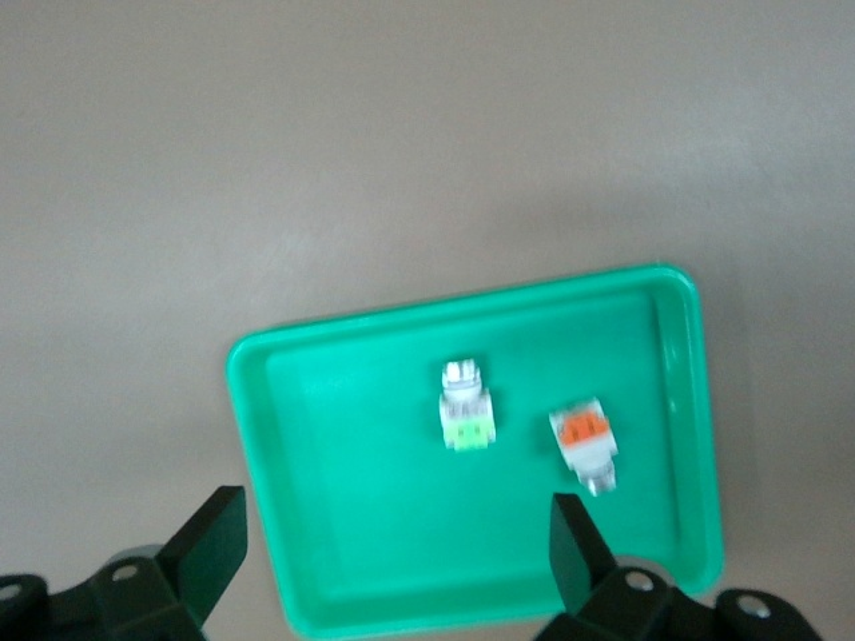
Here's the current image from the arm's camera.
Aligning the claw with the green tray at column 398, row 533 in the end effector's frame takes 0.7 inches left and 4.9 inches down.
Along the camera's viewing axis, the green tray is 16.3 inches out.
